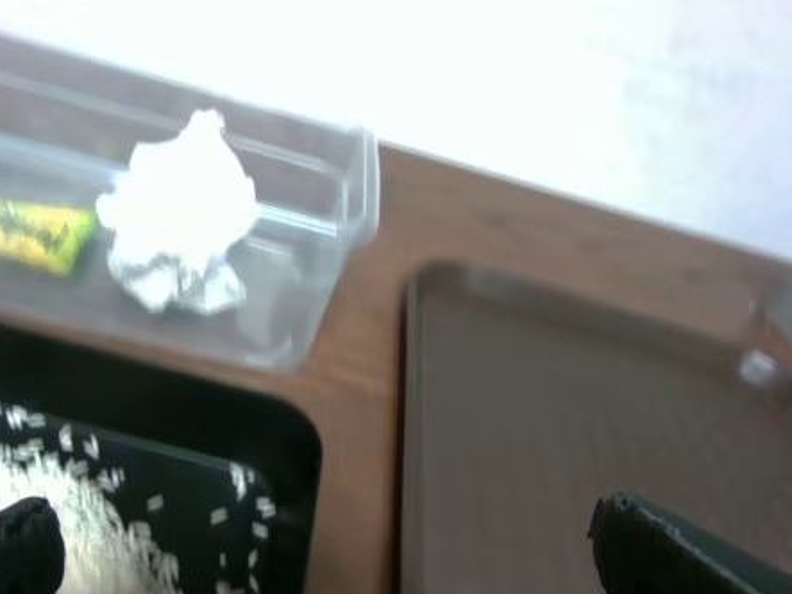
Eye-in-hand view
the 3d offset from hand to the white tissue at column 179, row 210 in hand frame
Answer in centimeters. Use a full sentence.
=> For the tool tip to get to the white tissue at column 179, row 210, move it 5.7 centimeters left, 1.0 centimeters up and 15.8 centimeters forward.
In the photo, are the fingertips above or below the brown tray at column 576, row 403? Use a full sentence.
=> In the photo, the fingertips are below the brown tray at column 576, row 403.
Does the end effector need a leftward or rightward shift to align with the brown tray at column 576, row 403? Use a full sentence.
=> To bring the tool in line with the brown tray at column 576, row 403, nudge it right.
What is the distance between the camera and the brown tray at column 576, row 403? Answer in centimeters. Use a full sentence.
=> The brown tray at column 576, row 403 is at a depth of 35.0 centimeters.
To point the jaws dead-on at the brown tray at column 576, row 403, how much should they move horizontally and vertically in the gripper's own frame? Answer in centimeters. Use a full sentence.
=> The sideways and vertical offset from the gripper's axis to the brown tray at column 576, row 403 is 15.3 centimeters right and 12.6 centimeters down.
